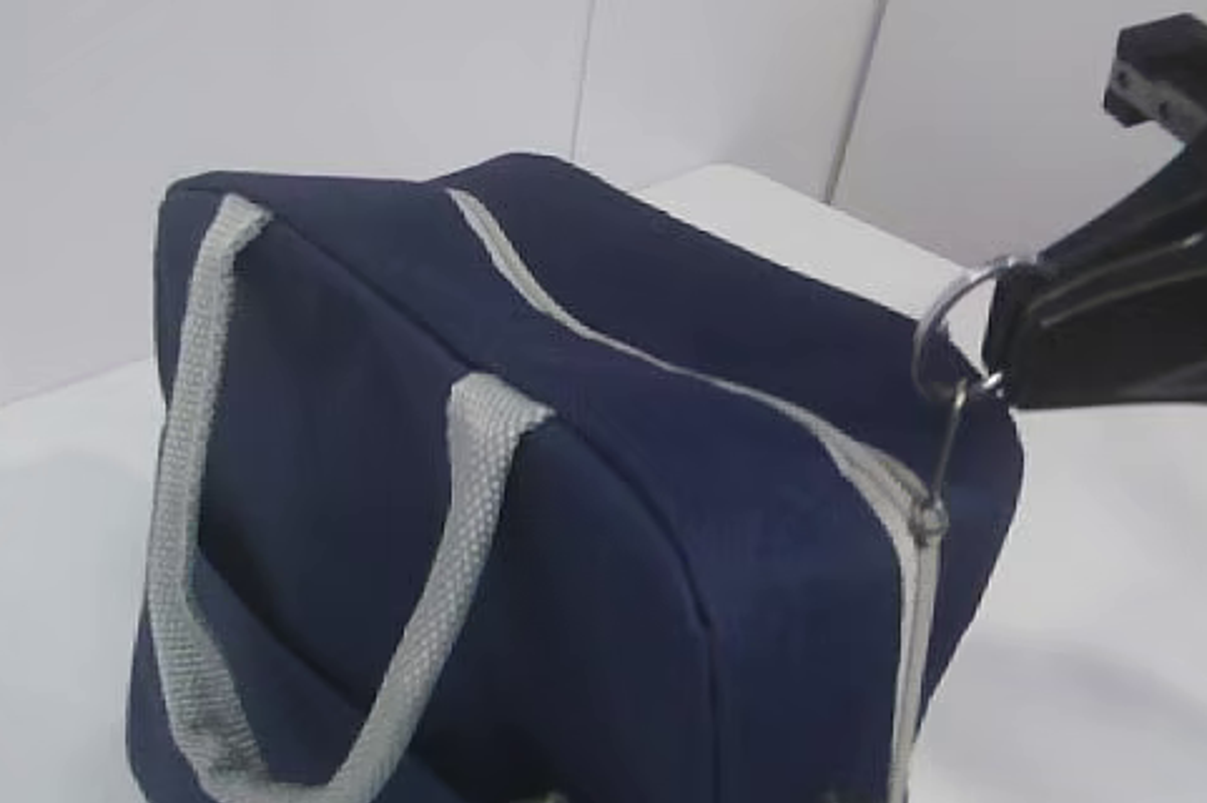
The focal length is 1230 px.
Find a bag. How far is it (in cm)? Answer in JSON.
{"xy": [505, 533], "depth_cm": 23.9}
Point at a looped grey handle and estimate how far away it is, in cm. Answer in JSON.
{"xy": [495, 415], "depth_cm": 22.9}
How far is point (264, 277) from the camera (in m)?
0.276
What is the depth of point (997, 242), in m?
1.119
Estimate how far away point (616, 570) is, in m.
0.220
